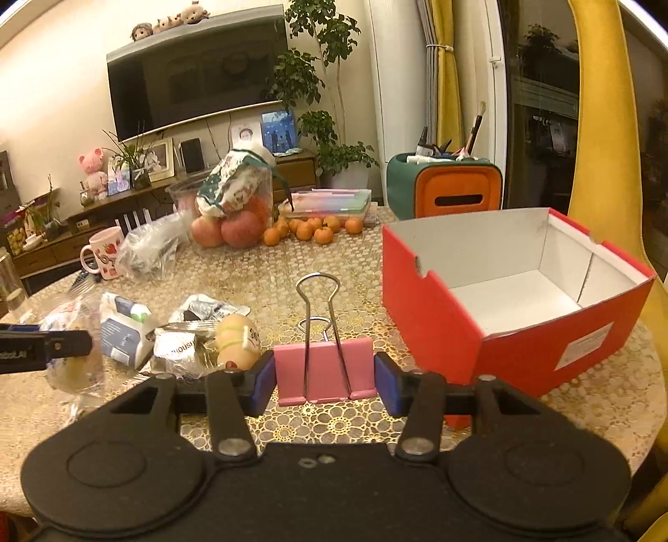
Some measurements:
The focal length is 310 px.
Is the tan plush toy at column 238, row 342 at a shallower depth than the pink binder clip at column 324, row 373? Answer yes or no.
No
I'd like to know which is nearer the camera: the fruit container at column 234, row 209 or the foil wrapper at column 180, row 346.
The foil wrapper
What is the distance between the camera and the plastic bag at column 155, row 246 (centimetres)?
Roughly 52.8 cm
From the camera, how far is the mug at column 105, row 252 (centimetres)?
Roughly 53.0 cm
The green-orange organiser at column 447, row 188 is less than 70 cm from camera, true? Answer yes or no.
Yes
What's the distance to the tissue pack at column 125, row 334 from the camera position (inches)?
Roughly 12.8 in
